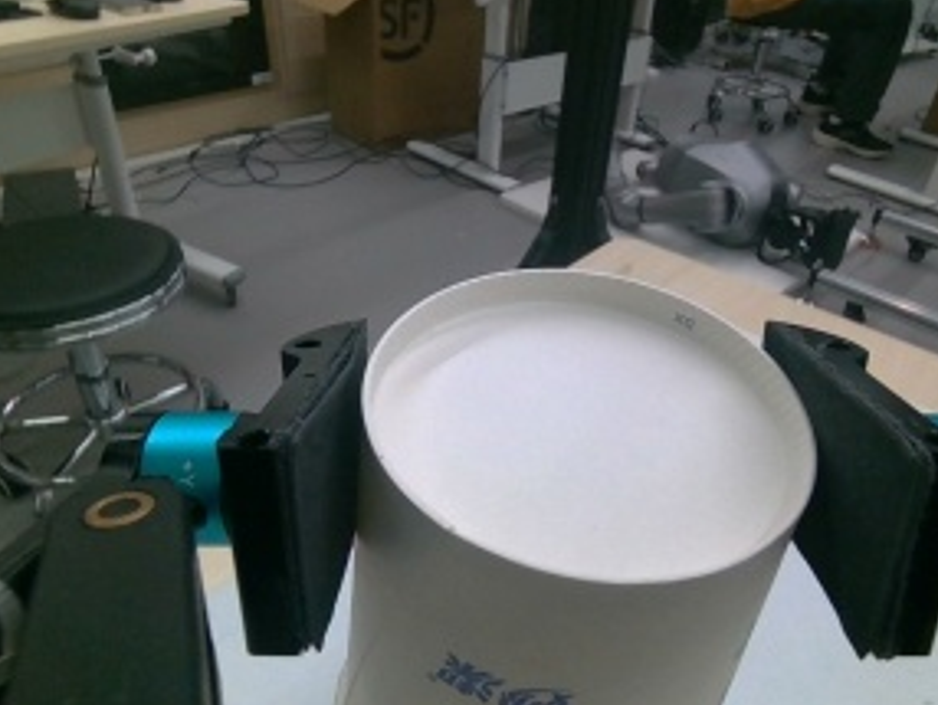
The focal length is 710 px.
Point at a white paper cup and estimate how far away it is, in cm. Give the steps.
Location: (591, 470)
Endpoints: (361, 506), (785, 543)
Size in pixels = sqrt((785 - 361)^2 + (543 - 506)^2) = 426 px
Physical size ≈ 4.8 cm
Distance from the camera = focal length * physical size / size in pixels = 710 * 4.8 / 426 = 8.0 cm
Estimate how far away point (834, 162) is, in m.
2.681
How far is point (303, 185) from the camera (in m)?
2.220
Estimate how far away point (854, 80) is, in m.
2.733
